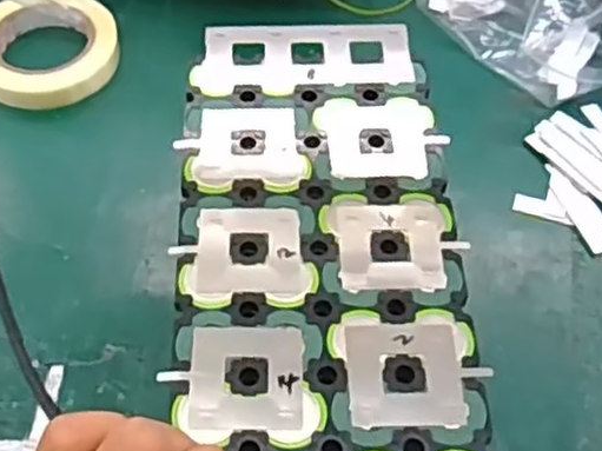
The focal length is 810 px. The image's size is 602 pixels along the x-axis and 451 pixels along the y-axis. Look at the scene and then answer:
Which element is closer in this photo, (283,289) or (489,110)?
(283,289)

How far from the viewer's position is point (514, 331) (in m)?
0.526

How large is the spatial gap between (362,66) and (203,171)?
0.117 metres

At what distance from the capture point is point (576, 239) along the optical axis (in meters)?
0.571

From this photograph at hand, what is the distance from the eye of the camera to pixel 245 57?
0.473 m

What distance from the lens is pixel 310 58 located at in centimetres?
47.3

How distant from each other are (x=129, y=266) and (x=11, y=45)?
0.237 meters

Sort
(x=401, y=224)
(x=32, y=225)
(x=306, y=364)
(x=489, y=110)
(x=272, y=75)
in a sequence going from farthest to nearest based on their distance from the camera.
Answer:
(x=489, y=110) > (x=32, y=225) > (x=272, y=75) > (x=401, y=224) > (x=306, y=364)

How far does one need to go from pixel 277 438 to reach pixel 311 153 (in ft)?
0.521

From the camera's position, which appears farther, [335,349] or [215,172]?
[215,172]

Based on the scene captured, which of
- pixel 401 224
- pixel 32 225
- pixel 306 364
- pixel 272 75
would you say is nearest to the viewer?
pixel 306 364

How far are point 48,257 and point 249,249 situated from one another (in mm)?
219

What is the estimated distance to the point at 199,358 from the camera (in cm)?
35.8

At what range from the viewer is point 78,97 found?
2.138 feet

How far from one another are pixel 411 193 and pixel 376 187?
1.8 centimetres

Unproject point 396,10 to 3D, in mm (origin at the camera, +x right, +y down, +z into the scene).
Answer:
(80, -182, 698)

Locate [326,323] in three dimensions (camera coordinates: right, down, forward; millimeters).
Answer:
(12, 45, 371)

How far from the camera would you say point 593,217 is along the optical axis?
578 mm

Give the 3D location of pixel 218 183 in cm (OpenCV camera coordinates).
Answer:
(-4.3, -2.2, 41.7)

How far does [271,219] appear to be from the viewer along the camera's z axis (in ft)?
1.327

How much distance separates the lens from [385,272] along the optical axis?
1.275ft

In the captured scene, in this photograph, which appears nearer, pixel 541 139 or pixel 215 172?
pixel 215 172

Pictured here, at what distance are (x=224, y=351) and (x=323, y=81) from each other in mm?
179
